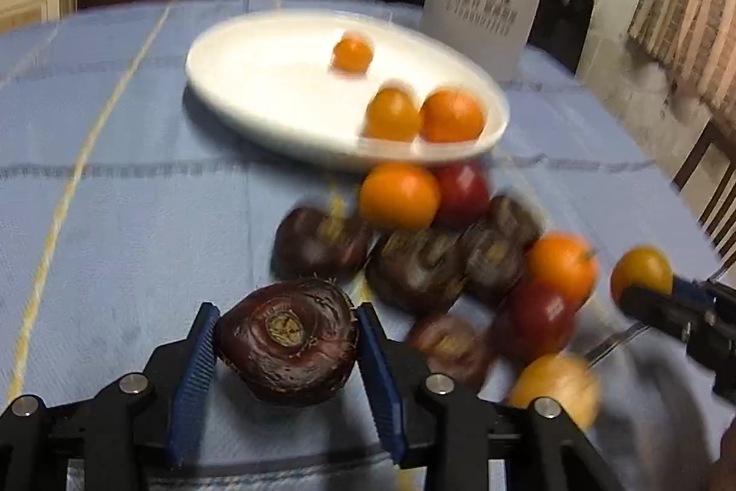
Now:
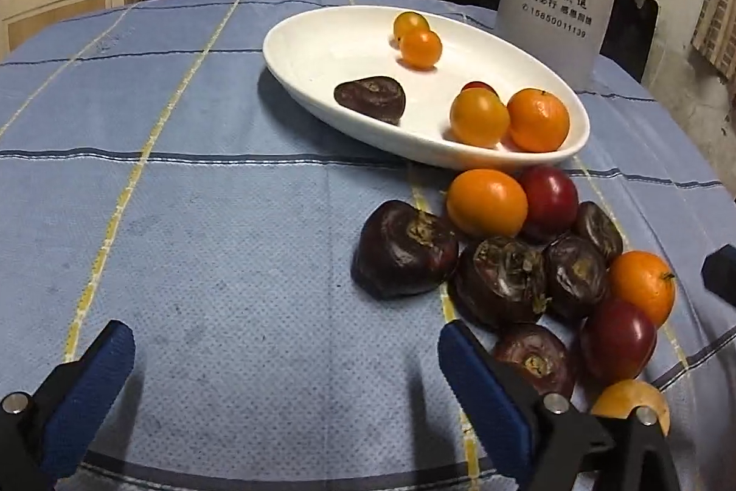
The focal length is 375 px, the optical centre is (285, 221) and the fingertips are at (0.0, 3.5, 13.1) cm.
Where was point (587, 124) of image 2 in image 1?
[505, 119]
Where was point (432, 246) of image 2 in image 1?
[343, 242]
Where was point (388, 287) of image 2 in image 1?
[304, 282]
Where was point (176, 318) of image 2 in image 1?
[113, 321]
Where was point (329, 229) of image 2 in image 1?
[249, 230]
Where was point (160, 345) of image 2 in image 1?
[101, 346]
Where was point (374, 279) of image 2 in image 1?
[290, 275]
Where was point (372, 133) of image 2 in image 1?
[290, 137]
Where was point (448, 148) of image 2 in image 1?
[364, 148]
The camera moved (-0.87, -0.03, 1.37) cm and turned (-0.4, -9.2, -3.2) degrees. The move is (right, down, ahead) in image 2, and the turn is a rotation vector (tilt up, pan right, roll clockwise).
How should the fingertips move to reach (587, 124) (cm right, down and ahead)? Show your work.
Same point in image 1: (505, 119)
Lens distortion: too large to triangulate
Depth ≈ 19.2 cm
Right of the camera ≈ 21.1 cm
Down from the camera ≈ -6.7 cm
Offset = (right, down, depth) - fingertips = (21.1, -6.7, 19.2) - (0.0, 3.5, 13.1) = (21.1, -10.2, 6.1) cm
Would the fingertips close on that exact spot? no
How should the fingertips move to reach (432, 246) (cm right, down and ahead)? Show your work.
Same point in image 1: (343, 242)
Lens distortion: too large to triangulate
Depth ≈ 14.2 cm
Right of the camera ≈ 5.9 cm
Down from the camera ≈ 1.0 cm
Offset = (right, down, depth) - fingertips = (5.9, 1.0, 14.2) - (0.0, 3.5, 13.1) = (5.9, -2.5, 1.1) cm
Would the fingertips close on that exact spot? no
